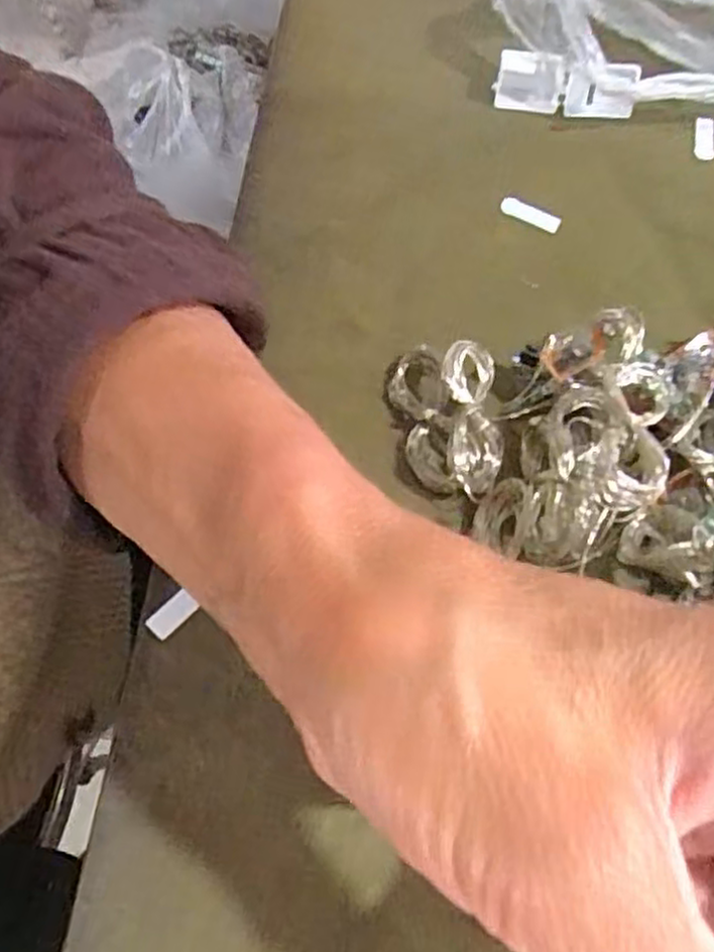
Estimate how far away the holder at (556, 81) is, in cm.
29.2
